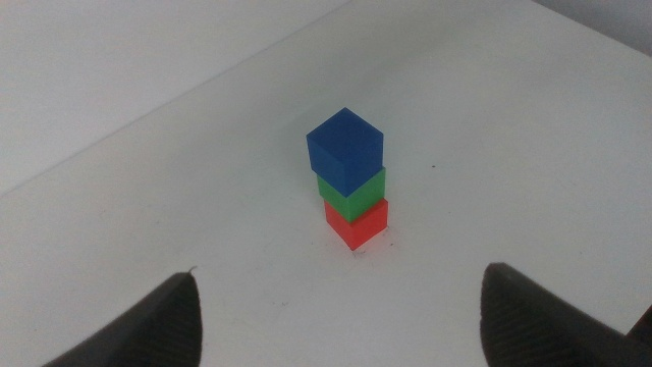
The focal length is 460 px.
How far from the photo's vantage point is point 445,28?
0.70 m

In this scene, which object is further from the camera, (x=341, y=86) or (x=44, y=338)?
(x=341, y=86)

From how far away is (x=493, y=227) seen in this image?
0.51m

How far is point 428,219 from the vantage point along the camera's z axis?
51.9cm

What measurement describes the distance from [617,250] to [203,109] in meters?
0.54

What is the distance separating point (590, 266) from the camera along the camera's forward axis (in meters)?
0.47

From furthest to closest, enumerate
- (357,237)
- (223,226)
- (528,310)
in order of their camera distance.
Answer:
(223,226), (357,237), (528,310)

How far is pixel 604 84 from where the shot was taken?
60.3cm

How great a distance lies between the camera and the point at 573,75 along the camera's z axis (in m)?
0.62

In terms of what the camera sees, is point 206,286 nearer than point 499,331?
No

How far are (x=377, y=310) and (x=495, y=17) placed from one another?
0.49m

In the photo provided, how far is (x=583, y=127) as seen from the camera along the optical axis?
0.57m

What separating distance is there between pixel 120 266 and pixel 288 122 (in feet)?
0.90

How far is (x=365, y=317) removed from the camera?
46.4 cm

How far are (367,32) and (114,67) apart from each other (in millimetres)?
367

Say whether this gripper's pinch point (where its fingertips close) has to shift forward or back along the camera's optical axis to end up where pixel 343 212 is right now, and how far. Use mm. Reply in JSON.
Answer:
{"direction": "forward", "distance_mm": 348}

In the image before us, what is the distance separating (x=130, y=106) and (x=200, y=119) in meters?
0.10

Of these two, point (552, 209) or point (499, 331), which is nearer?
point (499, 331)

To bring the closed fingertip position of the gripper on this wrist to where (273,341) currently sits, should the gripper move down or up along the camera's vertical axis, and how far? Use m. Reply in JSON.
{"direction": "down", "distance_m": 0.126}

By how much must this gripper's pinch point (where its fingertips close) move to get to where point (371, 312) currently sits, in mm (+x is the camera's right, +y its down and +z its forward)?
(37, 99, 347)

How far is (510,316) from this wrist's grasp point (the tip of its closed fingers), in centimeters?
4.0

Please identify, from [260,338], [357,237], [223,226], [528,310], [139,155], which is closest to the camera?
[528,310]

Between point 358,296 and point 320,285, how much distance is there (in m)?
0.04

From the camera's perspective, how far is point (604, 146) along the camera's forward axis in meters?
0.55

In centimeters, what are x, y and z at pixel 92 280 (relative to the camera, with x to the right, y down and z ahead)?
(-26.9, 10.7, 52.2)

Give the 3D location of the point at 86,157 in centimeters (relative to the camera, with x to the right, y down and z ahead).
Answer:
(-33.4, -3.9, 63.1)

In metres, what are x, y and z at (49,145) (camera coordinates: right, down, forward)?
(-0.367, -0.053, 0.604)
